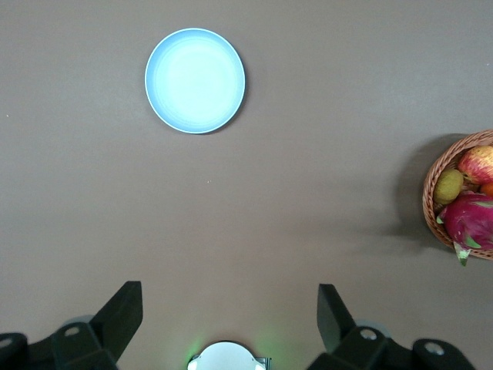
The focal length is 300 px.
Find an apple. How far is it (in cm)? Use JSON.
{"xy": [479, 163], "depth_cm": 53.7}
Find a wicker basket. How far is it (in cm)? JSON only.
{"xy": [439, 165], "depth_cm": 55.5}
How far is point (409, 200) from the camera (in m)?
0.634
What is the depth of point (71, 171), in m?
0.648
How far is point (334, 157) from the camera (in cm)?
62.3
